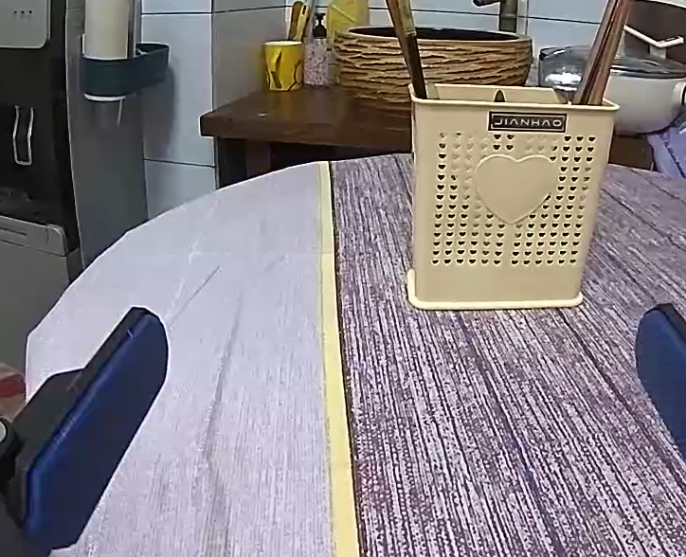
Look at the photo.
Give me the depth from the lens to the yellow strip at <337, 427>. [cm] 31.8 cm
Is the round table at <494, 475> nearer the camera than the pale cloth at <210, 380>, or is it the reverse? The round table
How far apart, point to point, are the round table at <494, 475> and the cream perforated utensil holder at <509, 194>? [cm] 19.2 cm
